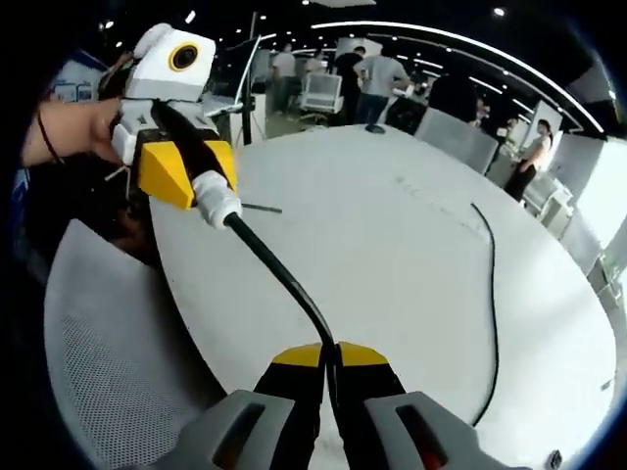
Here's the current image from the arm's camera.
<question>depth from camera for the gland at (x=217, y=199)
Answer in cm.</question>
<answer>about 8.9 cm</answer>
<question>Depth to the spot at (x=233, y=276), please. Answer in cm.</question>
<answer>about 28.1 cm</answer>
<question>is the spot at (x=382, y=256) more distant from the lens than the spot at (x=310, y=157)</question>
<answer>no</answer>
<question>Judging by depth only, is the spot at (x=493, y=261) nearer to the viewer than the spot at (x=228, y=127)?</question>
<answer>yes</answer>
